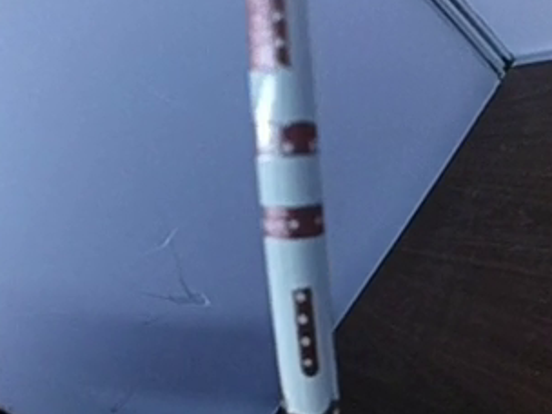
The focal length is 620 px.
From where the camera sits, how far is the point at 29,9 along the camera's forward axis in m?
0.625

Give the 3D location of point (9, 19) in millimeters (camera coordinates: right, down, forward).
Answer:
(-298, -203, 618)

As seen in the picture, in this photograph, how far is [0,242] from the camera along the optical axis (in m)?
0.636

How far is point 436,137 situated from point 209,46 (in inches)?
13.06

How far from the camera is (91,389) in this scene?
26.84 inches

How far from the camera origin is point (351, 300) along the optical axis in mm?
784

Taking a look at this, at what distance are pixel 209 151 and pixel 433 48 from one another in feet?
1.125

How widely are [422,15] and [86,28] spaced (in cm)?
44.3

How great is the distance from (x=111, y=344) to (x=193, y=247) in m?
0.148

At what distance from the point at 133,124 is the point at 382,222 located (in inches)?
13.38

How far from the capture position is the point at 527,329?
1.560 ft

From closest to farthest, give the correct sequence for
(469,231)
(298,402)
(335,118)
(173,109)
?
1. (298,402)
2. (469,231)
3. (173,109)
4. (335,118)

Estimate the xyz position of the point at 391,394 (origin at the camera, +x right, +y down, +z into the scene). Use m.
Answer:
(0.107, 0.180, 0.562)

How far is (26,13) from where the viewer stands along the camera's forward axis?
2.050 feet

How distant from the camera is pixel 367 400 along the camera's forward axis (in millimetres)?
584

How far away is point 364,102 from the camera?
776 millimetres

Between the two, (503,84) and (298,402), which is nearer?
(298,402)

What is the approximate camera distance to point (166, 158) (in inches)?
27.34

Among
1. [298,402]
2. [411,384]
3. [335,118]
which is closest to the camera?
[298,402]

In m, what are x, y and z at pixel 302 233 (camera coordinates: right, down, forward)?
(0.003, 0.003, 0.068)

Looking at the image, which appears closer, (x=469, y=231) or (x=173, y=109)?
(x=469, y=231)

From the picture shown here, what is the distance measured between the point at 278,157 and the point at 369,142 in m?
0.731
